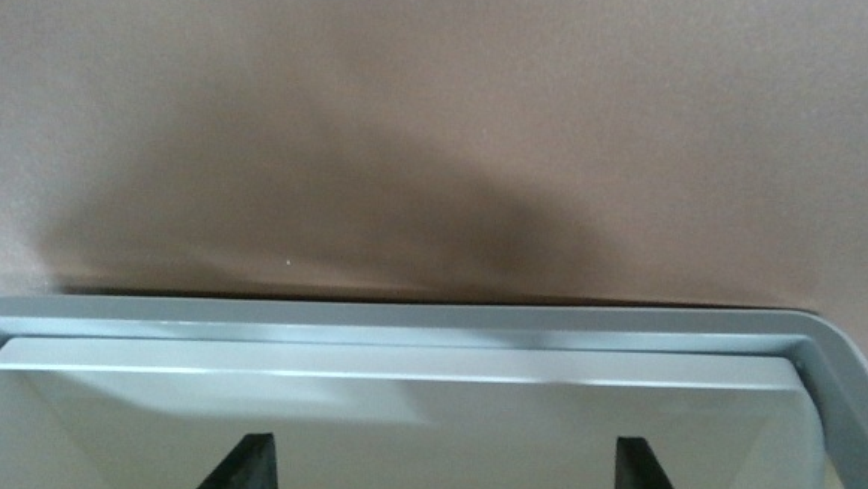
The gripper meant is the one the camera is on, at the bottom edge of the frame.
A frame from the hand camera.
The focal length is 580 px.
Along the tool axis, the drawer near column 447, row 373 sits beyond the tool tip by 0.9 cm.
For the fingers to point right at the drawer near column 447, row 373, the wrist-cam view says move up.
